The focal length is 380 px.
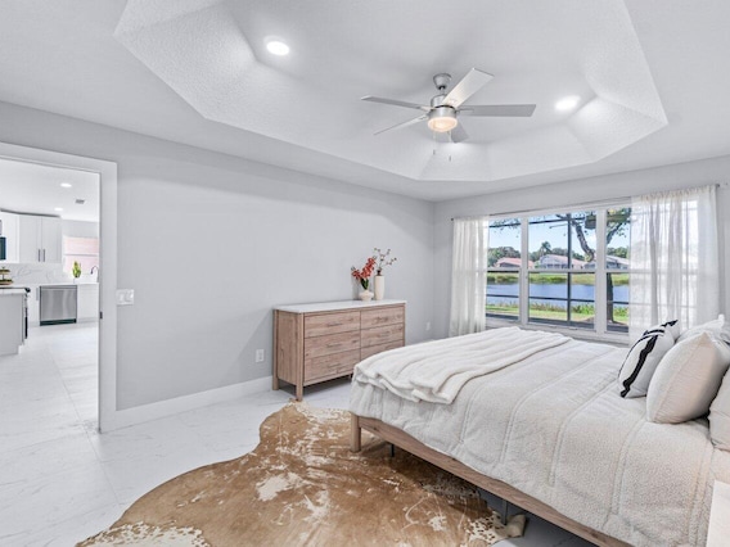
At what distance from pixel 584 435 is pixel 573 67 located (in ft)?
7.62

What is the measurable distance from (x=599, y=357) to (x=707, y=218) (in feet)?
7.02

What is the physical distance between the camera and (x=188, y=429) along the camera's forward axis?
308cm

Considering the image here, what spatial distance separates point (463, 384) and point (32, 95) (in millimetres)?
3280

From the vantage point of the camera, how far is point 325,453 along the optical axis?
262 cm

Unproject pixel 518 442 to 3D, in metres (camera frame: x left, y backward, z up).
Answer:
(-0.70, -1.69, -0.76)

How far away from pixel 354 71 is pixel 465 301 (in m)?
3.72

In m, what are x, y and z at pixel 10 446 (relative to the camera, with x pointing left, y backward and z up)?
(2.53, -2.84, -1.24)

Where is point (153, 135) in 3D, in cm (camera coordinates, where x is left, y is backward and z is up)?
(177, -328, 116)

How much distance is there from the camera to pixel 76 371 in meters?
4.79

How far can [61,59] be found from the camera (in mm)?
2180

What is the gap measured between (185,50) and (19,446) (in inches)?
117

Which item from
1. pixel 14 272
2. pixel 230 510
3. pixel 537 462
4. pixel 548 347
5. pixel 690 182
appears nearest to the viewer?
pixel 537 462

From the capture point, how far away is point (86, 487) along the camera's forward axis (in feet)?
7.62

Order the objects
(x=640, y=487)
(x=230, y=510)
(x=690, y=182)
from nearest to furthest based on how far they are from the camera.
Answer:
(x=640, y=487)
(x=230, y=510)
(x=690, y=182)

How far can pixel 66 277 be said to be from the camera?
9.24 m

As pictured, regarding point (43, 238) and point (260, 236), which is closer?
point (260, 236)

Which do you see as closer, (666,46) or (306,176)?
(666,46)

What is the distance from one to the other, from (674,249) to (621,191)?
83 centimetres

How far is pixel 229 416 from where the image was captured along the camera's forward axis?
11.0 feet

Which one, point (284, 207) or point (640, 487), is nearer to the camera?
point (640, 487)

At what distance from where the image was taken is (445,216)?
5878 millimetres

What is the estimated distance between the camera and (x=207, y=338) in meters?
3.62
